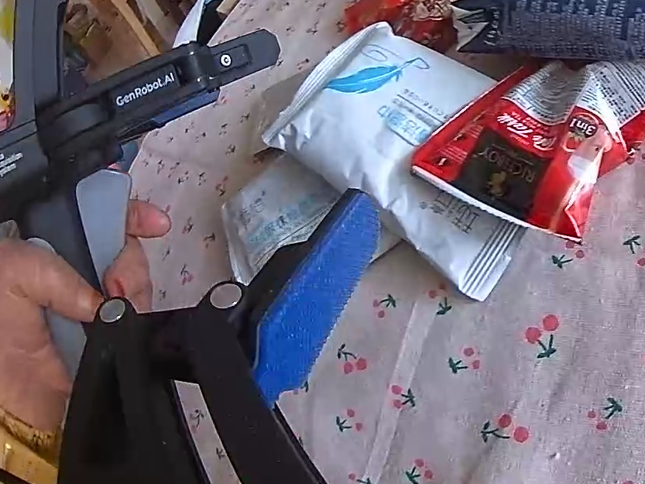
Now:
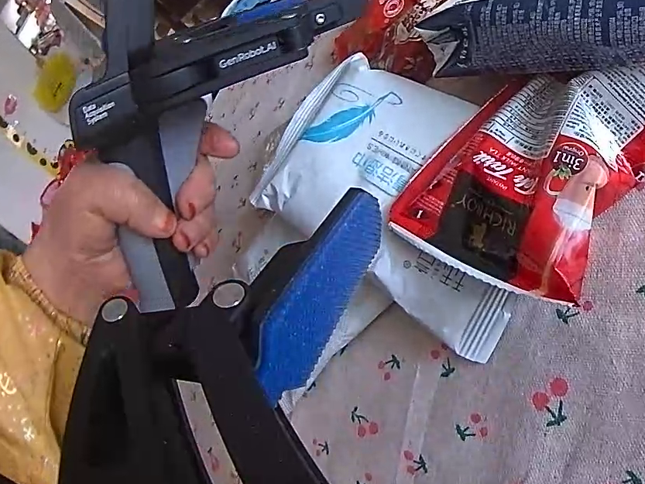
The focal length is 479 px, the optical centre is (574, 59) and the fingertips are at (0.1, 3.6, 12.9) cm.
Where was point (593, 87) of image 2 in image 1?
[603, 73]
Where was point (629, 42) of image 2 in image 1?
[642, 40]
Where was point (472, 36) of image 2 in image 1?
[505, 19]
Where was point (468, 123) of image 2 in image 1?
[488, 92]
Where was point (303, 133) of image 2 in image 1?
[327, 83]
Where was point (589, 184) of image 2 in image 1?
[598, 147]
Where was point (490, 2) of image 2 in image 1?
out of view
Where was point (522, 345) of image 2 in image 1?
[518, 286]
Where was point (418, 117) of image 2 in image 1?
[442, 82]
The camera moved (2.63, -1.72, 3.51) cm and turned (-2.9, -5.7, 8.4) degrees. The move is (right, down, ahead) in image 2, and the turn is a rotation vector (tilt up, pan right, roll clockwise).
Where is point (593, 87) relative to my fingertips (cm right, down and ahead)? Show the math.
In image 1: (603, 73)
Lens distortion: small
With the camera's turn undone = (603, 73) rotated by (2.9, 5.7, -8.4) degrees = (651, 41)
Parallax in x = 651 − 593 = 58 px
Pixels from centre = 651 − 574 = 77 px
Depth = (focal length × move right − pixels from centre × move ahead) ÷ parallax = (479 × 2.63 − 77 × 3.51) ÷ 58 = (1259.77 − 270.27) ÷ 58 = 989.5 ÷ 58 = 17.1 cm
Right of the camera = (x − centre x) × depth ÷ focal length = (593 − 574) × 17.1 ÷ 479 = 0.7 cm
Down from the camera = (y − centre y) × depth ÷ focal length = (87 − 59) × 17.1 ÷ 479 = 1.0 cm
Offset = (right, down, depth) − fingertips = (0.7, 1.0, 17.1) − (0.1, 3.6, 12.9) = (0.6, -2.6, 4.2) cm
If I closed now, would that point be between the fingertips? no
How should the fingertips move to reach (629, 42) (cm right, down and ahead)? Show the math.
In image 1: (642, 40)
Lens distortion: small
With the camera's turn undone = (642, 40) rotated by (2.9, 5.7, -8.4) degrees = (686, 2)
Parallax in x = 686 − 629 = 57 px
Pixels from centre = 686 − 574 = 112 px
Depth = (focal length × move right − pixels from centre × move ahead) ÷ parallax = (479 × 2.63 − 112 × 3.51) ÷ 57 = (1259.77 − 393.12) ÷ 57 = 866.65 ÷ 57 = 15.2 cm
Right of the camera = (x − centre x) × depth ÷ focal length = (629 − 574) × 15.2 ÷ 479 = 1.7 cm
Down from the camera = (y − centre y) × depth ÷ focal length = (42 − 59) × 15.2 ÷ 479 = -0.5 cm
Offset = (right, down, depth) − fingertips = (1.7, -0.5, 15.2) − (0.1, 3.6, 12.9) = (1.6, -4.1, 2.3) cm
If I closed now, would that point be between the fingertips? no
